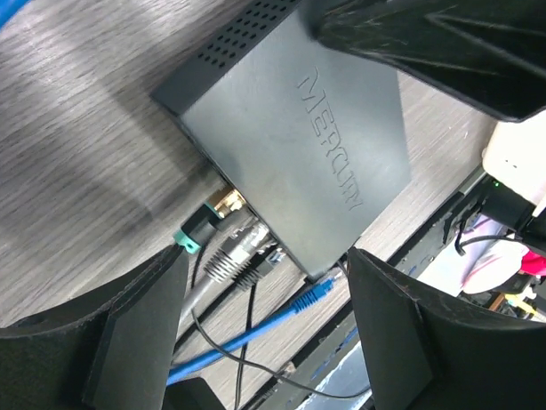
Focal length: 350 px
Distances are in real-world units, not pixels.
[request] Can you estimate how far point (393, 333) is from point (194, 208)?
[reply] roughly 10.9 centimetres
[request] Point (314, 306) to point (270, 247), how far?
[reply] roughly 15.7 centimetres
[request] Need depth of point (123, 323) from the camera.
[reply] roughly 8.4 centimetres
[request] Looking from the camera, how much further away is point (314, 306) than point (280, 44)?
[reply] roughly 21.1 centimetres
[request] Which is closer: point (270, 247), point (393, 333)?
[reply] point (393, 333)
